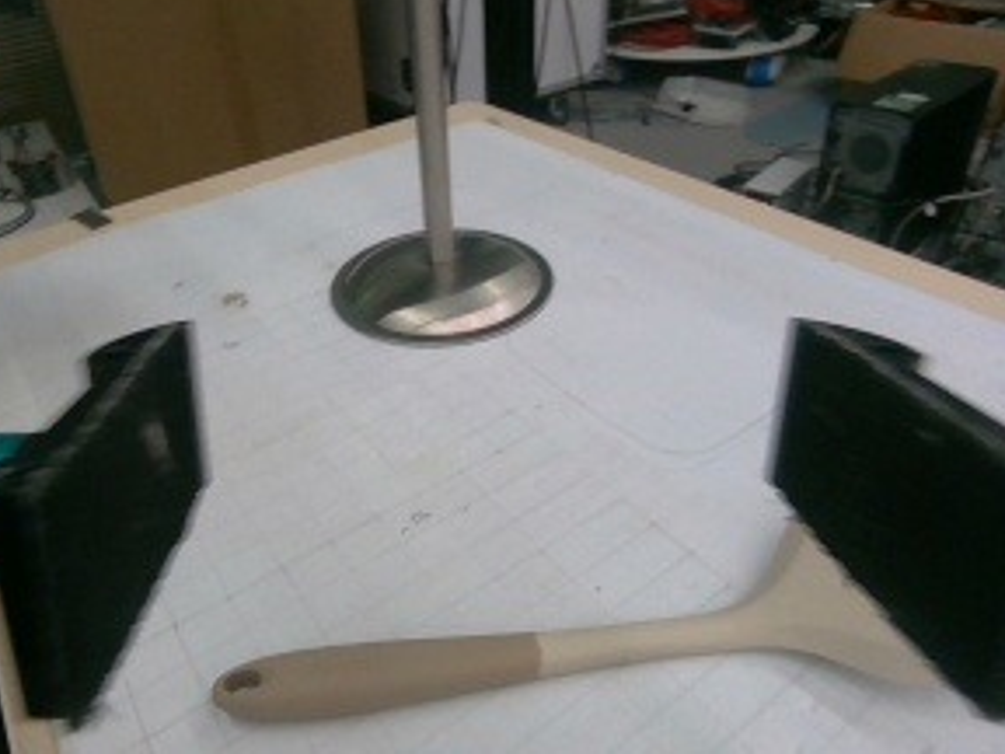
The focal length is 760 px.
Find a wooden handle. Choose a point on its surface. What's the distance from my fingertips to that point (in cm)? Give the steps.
Where the fingertips would meet: pixel (467, 378), depth ≈ 11.2 cm
Wooden handle: pixel (322, 682), depth ≈ 26.4 cm
Ahead = object depth - fingertip depth = 26.4 - 11.2 = 15.2 cm
Right of the fingertips ≈ -3.8 cm
Down from the fingertips ≈ 11.5 cm
Straight-line distance = √(ahead² + right² + down²) = √(15.2² + (-3.8)² + 11.5²) = 19.4 cm
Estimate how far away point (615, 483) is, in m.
0.350
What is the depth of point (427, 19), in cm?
41.1
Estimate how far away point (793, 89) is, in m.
2.730
